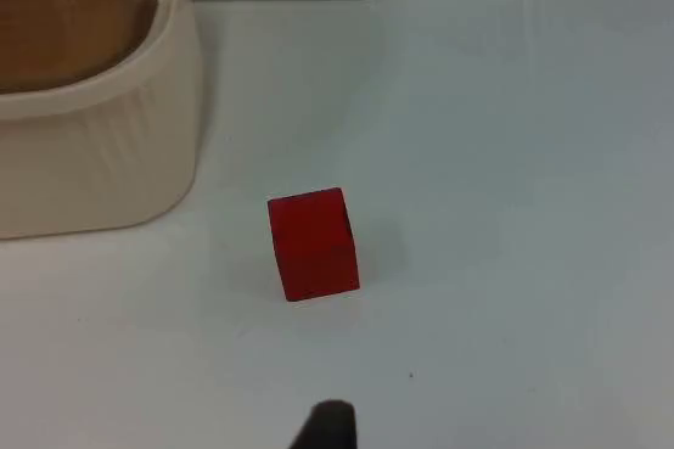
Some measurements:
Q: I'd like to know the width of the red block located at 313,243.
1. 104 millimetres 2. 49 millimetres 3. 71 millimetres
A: 2. 49 millimetres
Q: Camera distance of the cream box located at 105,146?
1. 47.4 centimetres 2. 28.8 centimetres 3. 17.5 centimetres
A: 1. 47.4 centimetres
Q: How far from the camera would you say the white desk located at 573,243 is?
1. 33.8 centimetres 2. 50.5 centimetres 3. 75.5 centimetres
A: 2. 50.5 centimetres
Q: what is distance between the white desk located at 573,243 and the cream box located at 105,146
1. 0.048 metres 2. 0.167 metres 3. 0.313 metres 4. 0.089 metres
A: 3. 0.313 metres
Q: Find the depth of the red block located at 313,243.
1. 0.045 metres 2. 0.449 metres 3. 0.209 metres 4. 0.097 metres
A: 2. 0.449 metres
